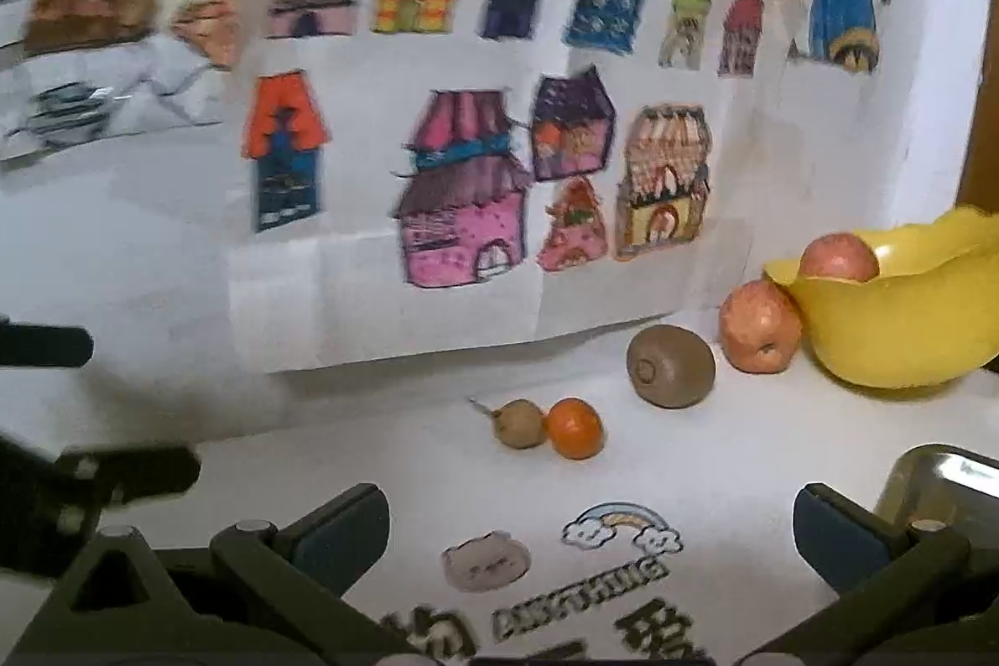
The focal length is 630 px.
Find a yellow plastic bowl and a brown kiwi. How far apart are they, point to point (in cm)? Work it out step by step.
Yellow plastic bowl: pixel (910, 321), depth ~ 36.8 cm
Brown kiwi: pixel (670, 365), depth ~ 39.1 cm
Gap across the image ~ 15.8 cm
Depth gap = 39.1 - 36.8 = 2.3 cm
Distance = sqrt(gap across the image**2 + depth gap**2) = sqrt(15.8**2 + 2.3**2) = 16.0 cm
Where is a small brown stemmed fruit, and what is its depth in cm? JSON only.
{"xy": [522, 424], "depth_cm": 34.2}
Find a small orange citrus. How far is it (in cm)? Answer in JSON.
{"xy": [574, 428], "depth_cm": 34.0}
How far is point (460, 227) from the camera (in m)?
0.344
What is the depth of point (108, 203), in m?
0.237
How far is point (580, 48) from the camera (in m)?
0.332
